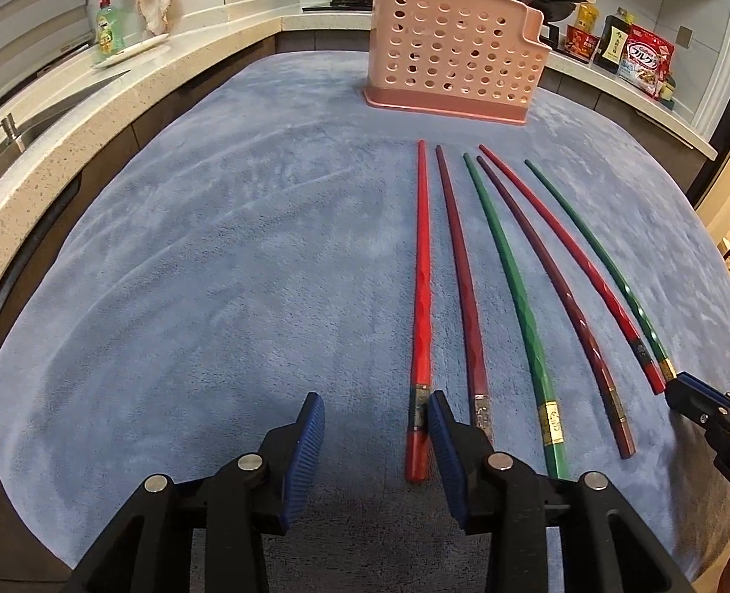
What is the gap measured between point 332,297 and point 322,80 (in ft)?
1.07

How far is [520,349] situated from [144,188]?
0.913 ft

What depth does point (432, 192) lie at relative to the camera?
0.21 meters

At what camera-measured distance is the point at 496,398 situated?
133 mm

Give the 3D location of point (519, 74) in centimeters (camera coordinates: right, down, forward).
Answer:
(16.0, -23.7, 26.0)

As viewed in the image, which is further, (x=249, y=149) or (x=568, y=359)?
(x=249, y=149)

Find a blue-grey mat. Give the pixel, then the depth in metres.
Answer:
(214, 287), 0.156 metres

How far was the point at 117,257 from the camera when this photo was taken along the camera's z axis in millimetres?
165

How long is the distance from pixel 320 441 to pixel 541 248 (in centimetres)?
16.9

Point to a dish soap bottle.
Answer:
(107,25)

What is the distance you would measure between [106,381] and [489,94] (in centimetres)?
39.2

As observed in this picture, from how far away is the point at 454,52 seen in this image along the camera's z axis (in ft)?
0.78

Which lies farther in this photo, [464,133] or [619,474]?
[464,133]

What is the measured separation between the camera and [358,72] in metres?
0.36

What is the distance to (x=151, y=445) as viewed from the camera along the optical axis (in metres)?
0.11

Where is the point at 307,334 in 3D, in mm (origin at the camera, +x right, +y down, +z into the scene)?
(-26, 17, 145)

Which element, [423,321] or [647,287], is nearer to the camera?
[423,321]

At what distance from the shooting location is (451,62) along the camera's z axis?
25.2 centimetres

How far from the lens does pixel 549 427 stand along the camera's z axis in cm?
12.0

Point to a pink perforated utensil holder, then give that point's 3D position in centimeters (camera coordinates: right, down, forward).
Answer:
[454,69], at (8.4, -22.2, 25.5)
